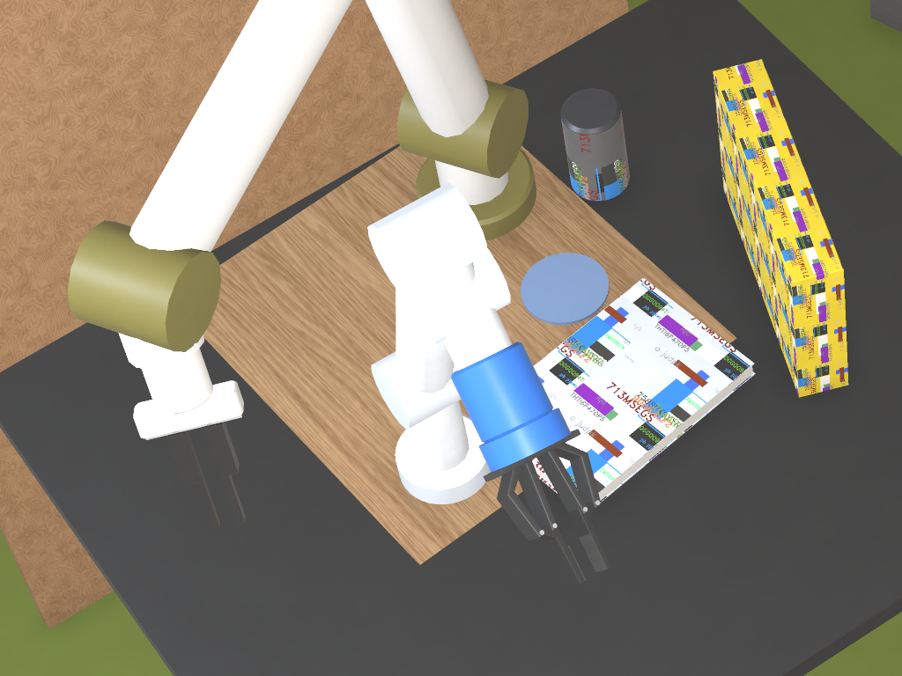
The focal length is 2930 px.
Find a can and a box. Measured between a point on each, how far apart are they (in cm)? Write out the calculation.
Can: pixel (595, 144), depth ~ 318.2 cm
Box: pixel (782, 228), depth ~ 295.4 cm
Offset across the image ~ 20.3 cm
Depth offset = 318.2 - 295.4 = 22.8 cm
Total distance = sqrt(offset across the image**2 + depth offset**2) = sqrt(20.3**2 + 22.8**2) = 30.5 cm
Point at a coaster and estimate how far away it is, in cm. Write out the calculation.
Location: (565, 289)
Opposite edges: (521, 288), (609, 288)
Apparent span = 609 - 521 = 88 px
Real span ~ 9.6 cm
Distance = focal length * real span / apparent span = 2930 * 9.6 / 88 = 319.6 cm
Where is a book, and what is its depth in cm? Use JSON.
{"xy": [637, 382], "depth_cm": 308.2}
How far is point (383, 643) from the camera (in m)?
2.95
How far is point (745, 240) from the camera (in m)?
3.17
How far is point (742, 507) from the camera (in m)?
2.99
